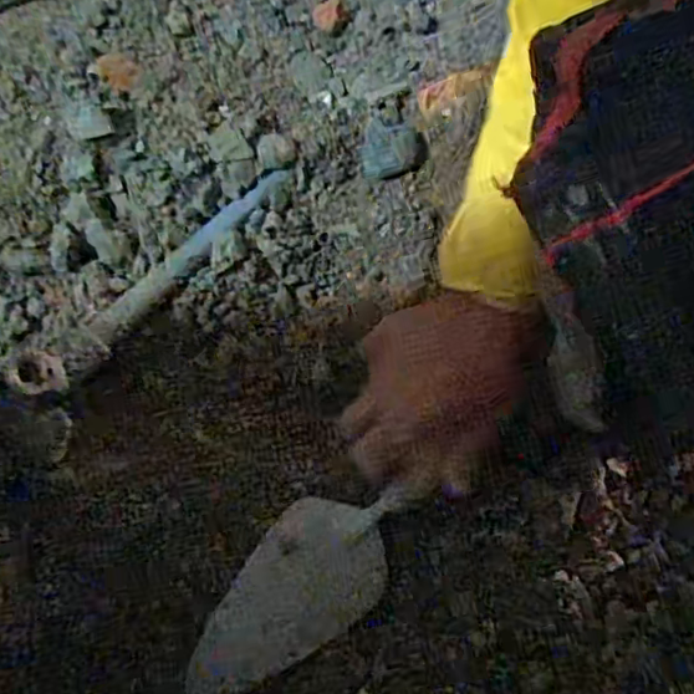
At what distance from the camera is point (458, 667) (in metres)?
0.511

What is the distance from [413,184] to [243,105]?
14.3cm

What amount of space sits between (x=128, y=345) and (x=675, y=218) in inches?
14.73

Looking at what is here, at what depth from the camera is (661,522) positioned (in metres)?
0.511

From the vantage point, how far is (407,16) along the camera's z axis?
1.806 ft

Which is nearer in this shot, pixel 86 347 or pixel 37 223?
pixel 86 347

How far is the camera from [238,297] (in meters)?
0.523

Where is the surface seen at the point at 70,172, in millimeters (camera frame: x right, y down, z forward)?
(-211, -133, 539)

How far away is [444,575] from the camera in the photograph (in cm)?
52.1

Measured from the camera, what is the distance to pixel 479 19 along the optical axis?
518mm

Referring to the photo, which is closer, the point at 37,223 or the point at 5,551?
the point at 5,551

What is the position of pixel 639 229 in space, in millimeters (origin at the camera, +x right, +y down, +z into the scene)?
(183, -73, 443)

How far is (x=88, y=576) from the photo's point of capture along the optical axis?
50.3 centimetres

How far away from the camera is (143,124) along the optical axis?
0.535m

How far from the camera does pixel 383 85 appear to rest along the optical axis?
53.0 centimetres

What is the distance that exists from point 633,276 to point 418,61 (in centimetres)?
22.2

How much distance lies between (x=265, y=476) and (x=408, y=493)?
10.8cm

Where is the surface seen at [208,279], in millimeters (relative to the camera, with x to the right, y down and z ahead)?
(-100, -49, 513)

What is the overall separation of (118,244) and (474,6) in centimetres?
31.7

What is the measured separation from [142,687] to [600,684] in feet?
1.061
